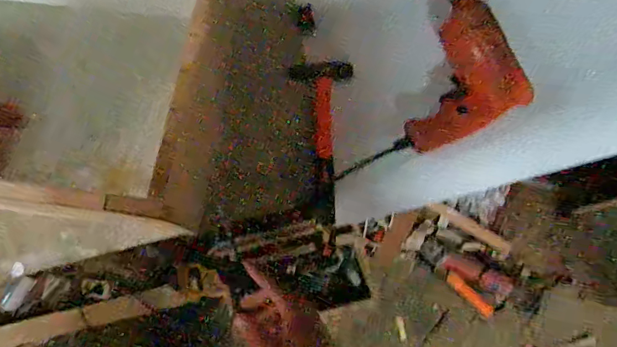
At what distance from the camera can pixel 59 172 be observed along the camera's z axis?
0.552 metres

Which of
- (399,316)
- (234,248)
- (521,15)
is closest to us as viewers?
(399,316)

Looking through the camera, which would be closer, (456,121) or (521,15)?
(456,121)

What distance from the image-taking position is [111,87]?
1.881 feet

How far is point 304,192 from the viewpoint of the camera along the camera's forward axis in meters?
0.561

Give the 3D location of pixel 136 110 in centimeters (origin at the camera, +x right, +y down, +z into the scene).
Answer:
(-23.7, -8.6, 57.9)

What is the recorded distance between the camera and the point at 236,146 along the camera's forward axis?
0.582 m

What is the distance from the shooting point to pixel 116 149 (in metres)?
0.570

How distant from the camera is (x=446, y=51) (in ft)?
1.981

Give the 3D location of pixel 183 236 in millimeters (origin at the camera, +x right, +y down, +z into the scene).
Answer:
(-163, 81, 561)

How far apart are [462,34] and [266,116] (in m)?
0.289

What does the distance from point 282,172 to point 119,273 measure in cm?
24.2

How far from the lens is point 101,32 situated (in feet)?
1.854

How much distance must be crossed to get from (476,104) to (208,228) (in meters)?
0.382

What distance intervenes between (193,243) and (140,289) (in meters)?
0.085

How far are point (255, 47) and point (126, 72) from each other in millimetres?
183

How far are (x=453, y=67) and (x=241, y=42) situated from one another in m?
0.292

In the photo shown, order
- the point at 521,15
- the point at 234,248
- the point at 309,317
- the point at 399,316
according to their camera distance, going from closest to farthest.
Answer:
the point at 399,316
the point at 309,317
the point at 234,248
the point at 521,15

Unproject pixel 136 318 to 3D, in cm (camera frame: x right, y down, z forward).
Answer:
(-21.0, 17.6, 52.5)

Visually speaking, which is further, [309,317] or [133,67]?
[133,67]

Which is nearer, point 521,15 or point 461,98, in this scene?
point 461,98

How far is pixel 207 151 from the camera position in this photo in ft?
1.901

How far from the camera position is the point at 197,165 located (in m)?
0.577
